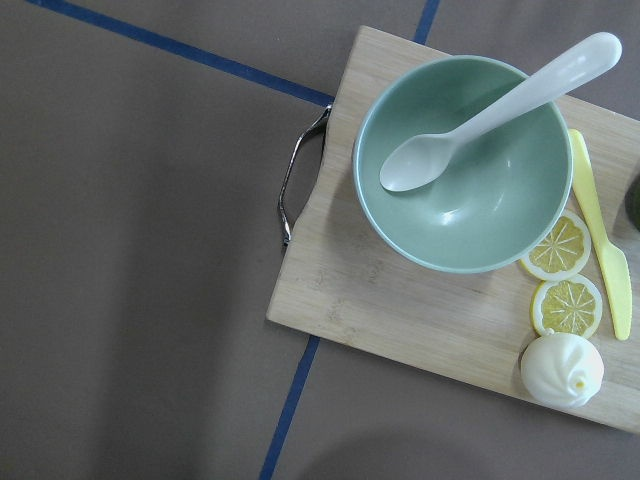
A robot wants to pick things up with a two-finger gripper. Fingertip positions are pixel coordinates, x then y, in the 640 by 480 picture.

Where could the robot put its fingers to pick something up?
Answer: [[523, 411], [580, 321]]

